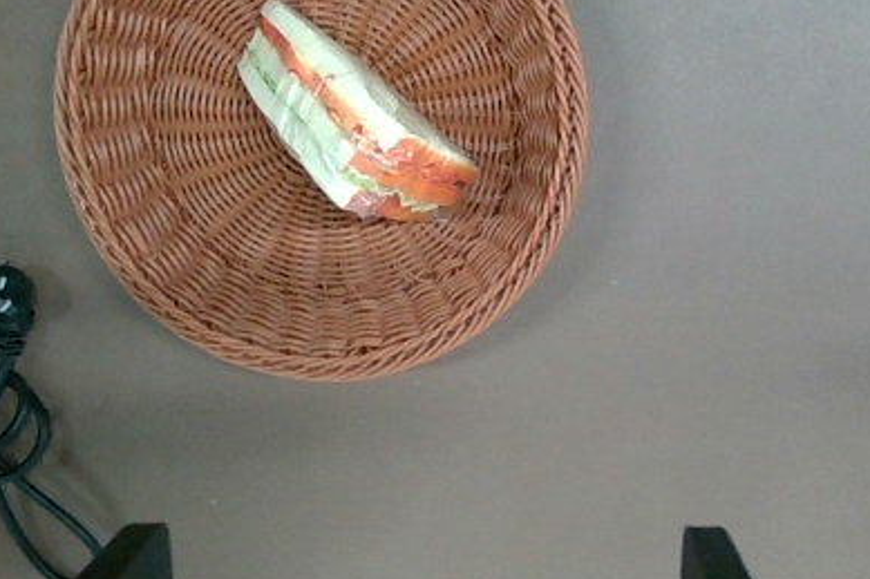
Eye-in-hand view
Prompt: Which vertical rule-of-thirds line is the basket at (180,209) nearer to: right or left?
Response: left

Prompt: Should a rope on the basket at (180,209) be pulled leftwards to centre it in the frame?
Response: no

